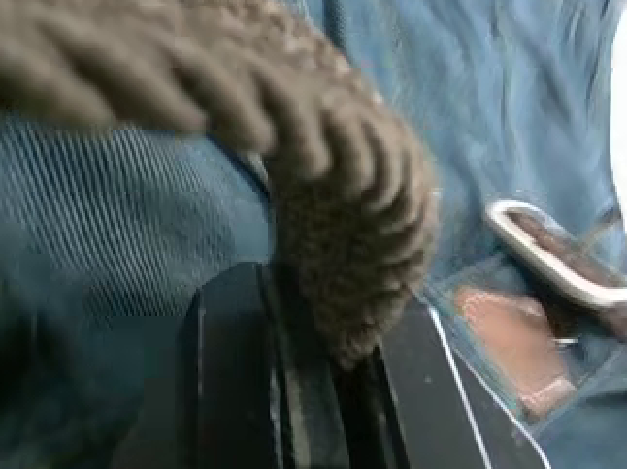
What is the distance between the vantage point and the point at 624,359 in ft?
0.722

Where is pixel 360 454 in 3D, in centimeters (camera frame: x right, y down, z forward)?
(0.4, 1.8, 6.4)

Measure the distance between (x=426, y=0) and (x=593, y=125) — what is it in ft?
0.641

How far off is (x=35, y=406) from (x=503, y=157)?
8.24 inches

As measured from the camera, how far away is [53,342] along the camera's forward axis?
0.086 metres

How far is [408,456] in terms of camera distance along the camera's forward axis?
0.060 metres

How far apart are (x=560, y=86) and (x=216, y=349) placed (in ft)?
1.184

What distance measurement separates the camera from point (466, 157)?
0.228 m

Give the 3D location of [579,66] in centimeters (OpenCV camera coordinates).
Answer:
(14.6, -9.3, 44.7)

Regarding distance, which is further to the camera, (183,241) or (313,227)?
(183,241)

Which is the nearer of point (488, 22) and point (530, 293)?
point (530, 293)

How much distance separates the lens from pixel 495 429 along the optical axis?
6.6cm

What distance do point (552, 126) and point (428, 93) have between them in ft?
0.505

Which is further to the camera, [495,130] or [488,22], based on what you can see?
[488,22]

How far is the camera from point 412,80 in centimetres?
22.1

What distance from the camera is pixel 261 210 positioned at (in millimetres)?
124

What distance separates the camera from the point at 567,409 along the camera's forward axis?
0.659ft
